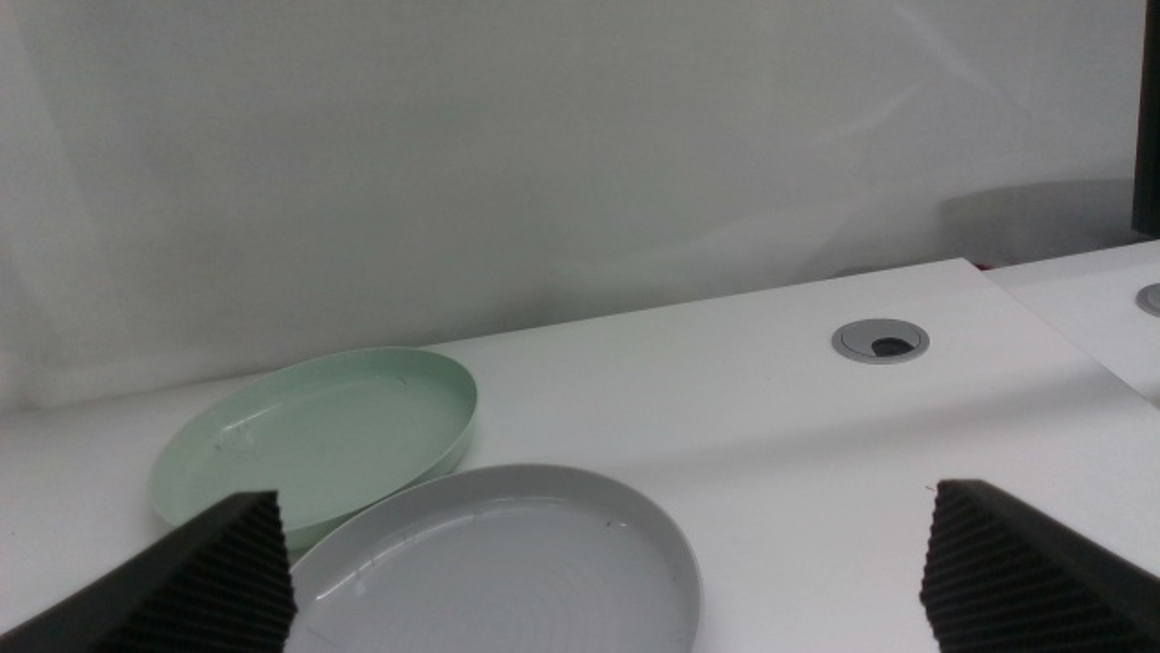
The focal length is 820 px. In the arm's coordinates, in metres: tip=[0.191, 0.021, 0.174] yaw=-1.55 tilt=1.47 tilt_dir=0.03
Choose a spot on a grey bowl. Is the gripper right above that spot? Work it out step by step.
Grey bowl: at (490, 572)
Going straight down, the gripper lands: below the image
Gap right in the image ≈ -0.063 m
Gap up in the image ≈ 0.192 m
Image right, in the arm's axes = (cos(yaw), sin(yaw)) = (cos(-1.55), sin(-1.55)) = (0.021, -1.000)
Image up, in the arm's axes = (-sin(yaw), cos(yaw)) = (1.000, 0.021)
Move = gap right × image right + gap up × image up = -0.063 × (0.021, -1.000) + 0.192 × (1.000, 0.021) = (0.191, 0.067) m
Goal = tip + move = (0.191, 0.021) + (0.191, 0.067) = (0.382, 0.088) m
Distance to move = √(0.191² + 0.067²) = 0.202 m
Lined up (within 0.02 m)? 0.202 ≥ 0.02, so no
